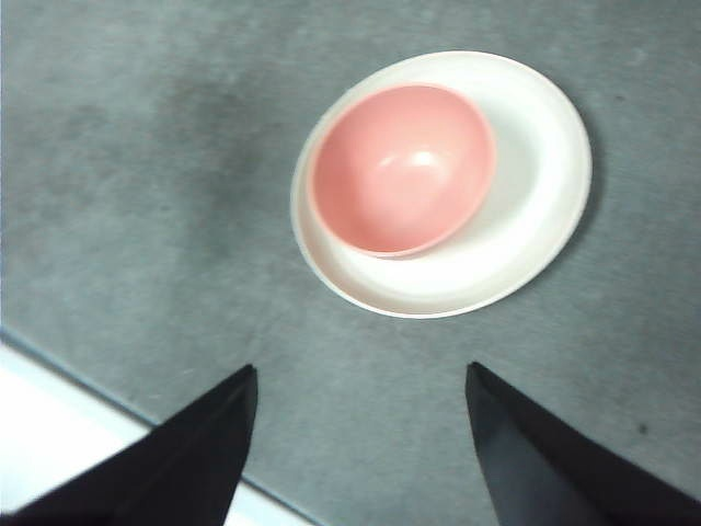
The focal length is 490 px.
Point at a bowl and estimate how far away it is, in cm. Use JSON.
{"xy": [402, 164], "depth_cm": 37.8}
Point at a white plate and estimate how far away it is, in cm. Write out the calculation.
Location: (527, 219)
Opposite edges: (292, 184), (588, 184)
Size in the image = 588 - 292 = 296 px
Real size ~ 20.8 cm
Depth = focal length * real size / size in the image = 490 * 20.8 / 296 = 34.4 cm
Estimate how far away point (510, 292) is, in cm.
29.9
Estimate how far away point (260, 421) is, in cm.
34.4
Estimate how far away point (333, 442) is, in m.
0.323
